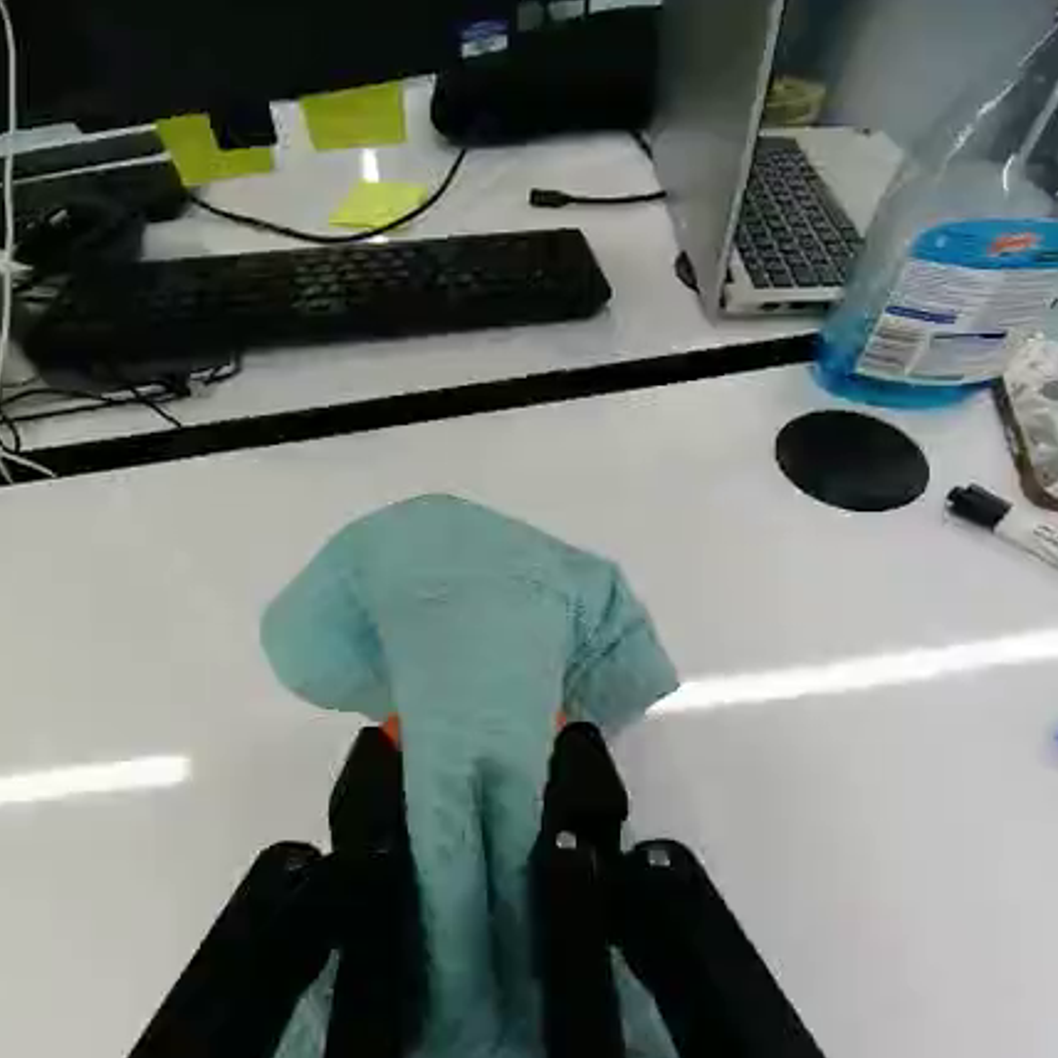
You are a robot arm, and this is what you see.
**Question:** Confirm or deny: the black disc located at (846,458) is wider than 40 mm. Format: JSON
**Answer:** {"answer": true}

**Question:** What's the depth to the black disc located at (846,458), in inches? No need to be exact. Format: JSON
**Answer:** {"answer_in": 14}

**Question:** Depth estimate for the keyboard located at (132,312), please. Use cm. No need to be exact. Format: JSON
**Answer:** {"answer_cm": 44}

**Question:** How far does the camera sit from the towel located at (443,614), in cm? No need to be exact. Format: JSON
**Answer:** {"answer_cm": 15}

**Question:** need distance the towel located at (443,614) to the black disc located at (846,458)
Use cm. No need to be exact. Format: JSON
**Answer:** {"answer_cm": 34}

